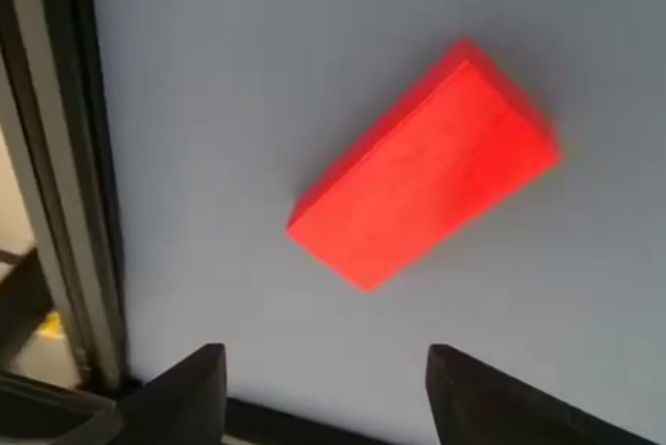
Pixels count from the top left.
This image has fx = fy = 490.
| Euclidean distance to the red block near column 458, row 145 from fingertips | 0.052 meters |
